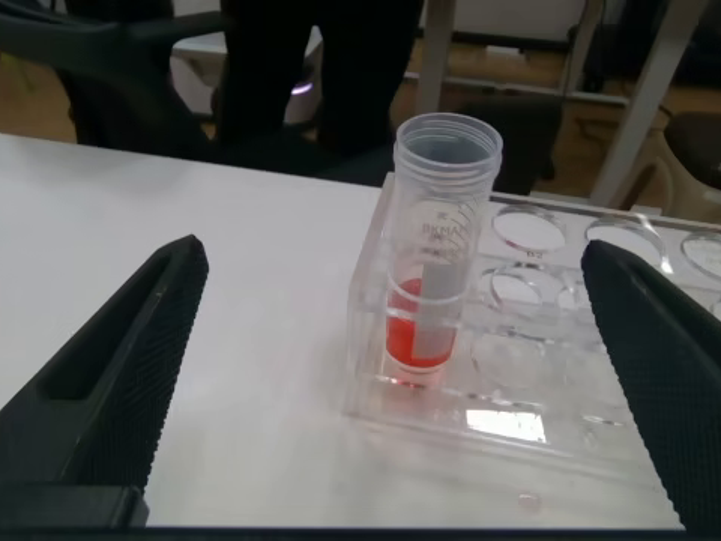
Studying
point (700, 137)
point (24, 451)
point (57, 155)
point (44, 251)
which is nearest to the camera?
point (24, 451)

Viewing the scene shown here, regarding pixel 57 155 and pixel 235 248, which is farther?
pixel 57 155

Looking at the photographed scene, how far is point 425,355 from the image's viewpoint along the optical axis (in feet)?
0.637

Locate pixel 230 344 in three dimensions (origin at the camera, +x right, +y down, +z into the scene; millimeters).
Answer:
(-63, 36, 235)

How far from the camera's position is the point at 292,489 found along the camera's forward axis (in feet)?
0.607

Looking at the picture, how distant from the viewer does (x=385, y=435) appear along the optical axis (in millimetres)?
202

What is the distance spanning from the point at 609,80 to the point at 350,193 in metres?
2.580

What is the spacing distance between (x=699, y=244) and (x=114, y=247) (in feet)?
0.976

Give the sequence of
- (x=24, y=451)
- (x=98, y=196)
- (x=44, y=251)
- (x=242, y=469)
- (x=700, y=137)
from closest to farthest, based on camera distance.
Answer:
(x=24, y=451) < (x=242, y=469) < (x=44, y=251) < (x=98, y=196) < (x=700, y=137)

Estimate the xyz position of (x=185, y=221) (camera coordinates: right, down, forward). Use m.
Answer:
(-0.110, -0.031, 0.306)

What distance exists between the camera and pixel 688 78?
2445 millimetres

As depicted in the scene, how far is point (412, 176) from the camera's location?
0.145 meters

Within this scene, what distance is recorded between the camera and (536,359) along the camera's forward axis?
0.729 ft

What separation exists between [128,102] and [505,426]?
13.14 inches

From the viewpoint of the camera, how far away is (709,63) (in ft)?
7.759

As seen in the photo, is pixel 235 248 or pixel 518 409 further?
pixel 235 248

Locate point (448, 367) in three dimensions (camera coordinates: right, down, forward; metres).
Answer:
(0.040, 0.044, 0.223)

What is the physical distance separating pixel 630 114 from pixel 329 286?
1.381 m

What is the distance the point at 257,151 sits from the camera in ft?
3.065

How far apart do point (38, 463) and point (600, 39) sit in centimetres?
280.8

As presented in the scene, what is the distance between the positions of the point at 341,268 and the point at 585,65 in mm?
2511

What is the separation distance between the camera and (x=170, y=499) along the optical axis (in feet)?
0.591

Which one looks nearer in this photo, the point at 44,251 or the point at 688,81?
the point at 44,251
